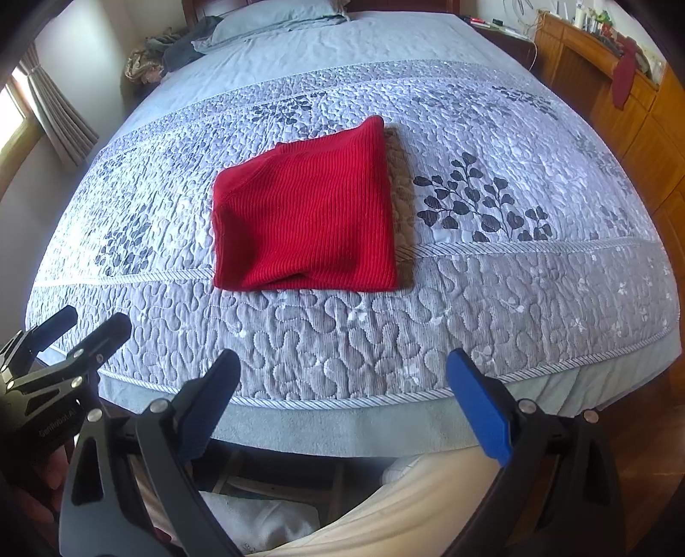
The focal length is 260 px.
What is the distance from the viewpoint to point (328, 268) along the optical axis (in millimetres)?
262

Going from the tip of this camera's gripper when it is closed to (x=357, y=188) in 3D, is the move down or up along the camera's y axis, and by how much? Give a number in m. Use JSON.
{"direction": "up", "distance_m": 0.136}

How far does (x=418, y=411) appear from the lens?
0.230 meters

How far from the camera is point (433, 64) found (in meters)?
0.499

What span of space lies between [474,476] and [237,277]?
1.086ft

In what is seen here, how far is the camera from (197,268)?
1.058 ft

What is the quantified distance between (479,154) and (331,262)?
0.297 metres

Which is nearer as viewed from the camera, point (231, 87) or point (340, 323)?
point (340, 323)

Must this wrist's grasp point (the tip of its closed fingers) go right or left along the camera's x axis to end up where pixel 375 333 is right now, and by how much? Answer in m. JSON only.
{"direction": "right", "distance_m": 0.030}

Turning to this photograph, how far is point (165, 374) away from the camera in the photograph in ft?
0.882

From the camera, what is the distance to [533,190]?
0.295 meters

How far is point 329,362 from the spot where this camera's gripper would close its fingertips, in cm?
13.0

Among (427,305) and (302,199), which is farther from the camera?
(302,199)

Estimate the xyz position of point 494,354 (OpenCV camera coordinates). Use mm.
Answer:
(153, 74, 228)

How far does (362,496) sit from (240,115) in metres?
0.971

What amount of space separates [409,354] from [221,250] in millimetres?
230

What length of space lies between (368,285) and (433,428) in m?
0.162

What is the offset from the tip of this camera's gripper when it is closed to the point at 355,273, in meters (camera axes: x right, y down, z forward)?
(0.011, -0.045, 0.135)

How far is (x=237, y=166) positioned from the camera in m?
0.343

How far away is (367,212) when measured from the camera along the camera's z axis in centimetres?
26.7

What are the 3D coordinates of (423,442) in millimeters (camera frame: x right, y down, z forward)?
(80, 162, 220)

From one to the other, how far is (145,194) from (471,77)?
0.831 meters

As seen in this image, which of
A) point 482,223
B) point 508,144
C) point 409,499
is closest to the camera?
point 409,499

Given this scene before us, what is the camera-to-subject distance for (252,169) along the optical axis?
330 mm

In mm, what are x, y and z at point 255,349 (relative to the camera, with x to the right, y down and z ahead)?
(-94, 73, 266)

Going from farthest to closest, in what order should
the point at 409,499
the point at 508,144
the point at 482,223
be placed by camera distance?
1. the point at 508,144
2. the point at 482,223
3. the point at 409,499
